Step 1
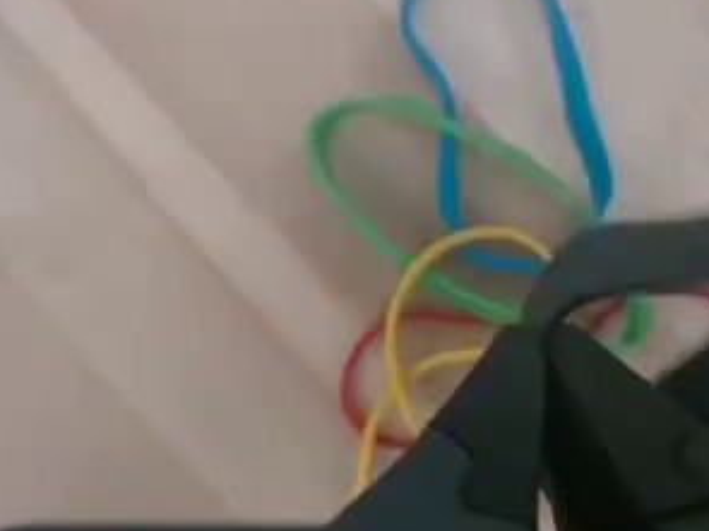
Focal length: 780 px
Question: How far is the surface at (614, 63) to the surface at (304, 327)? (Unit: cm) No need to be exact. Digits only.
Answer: 8

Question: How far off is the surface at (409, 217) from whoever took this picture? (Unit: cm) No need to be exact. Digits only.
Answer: 16

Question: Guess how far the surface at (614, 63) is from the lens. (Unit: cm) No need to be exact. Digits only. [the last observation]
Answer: 15

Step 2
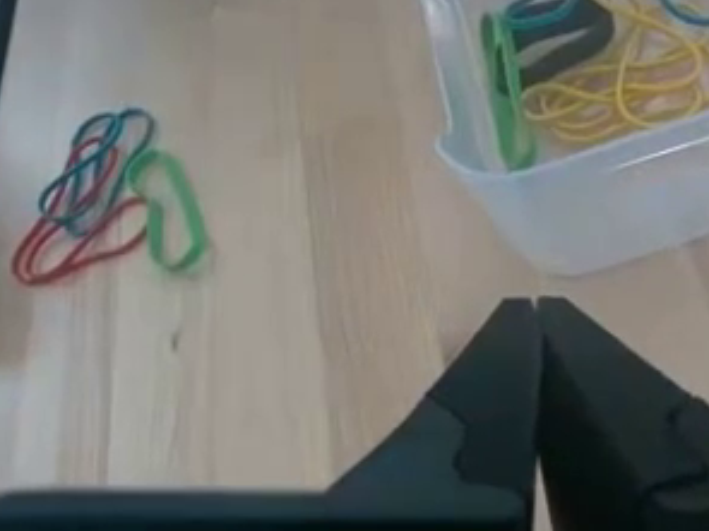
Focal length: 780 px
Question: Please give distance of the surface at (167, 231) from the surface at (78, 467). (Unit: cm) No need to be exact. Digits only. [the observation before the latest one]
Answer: 5

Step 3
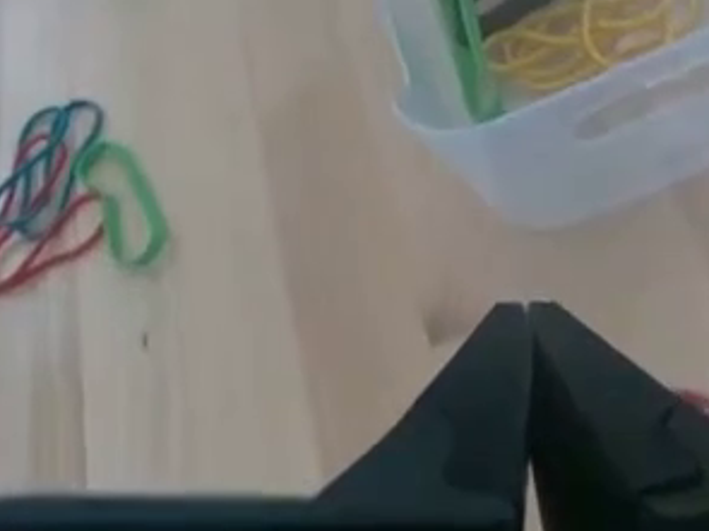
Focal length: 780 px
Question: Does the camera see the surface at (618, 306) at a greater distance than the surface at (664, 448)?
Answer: yes

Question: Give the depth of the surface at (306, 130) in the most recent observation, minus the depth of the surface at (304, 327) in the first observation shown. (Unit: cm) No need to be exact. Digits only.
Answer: 16

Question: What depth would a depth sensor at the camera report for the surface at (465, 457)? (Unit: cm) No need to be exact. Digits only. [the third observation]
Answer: 7

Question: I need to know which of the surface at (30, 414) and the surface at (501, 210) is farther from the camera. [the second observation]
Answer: surface at (30, 414)

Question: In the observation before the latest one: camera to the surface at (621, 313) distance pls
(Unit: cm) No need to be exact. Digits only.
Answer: 26

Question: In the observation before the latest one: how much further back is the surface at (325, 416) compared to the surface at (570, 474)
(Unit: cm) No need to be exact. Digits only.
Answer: 21

